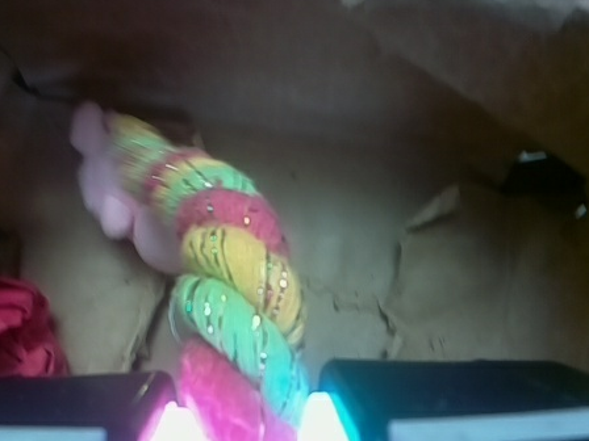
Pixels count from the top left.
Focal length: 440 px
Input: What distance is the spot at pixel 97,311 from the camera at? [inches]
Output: 7.8 inches
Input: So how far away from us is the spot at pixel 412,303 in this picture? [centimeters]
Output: 22.4 centimeters
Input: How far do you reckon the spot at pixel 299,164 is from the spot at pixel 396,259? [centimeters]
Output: 7.0 centimeters
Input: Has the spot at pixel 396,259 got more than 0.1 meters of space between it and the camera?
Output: yes
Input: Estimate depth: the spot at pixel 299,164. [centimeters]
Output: 23.0 centimeters
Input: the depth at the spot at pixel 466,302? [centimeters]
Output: 22.8 centimeters
